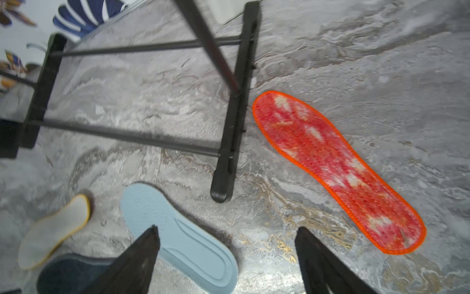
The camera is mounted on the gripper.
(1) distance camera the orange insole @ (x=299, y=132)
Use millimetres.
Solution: Around 235 mm
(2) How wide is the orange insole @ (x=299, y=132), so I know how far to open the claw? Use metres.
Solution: Around 0.057 m
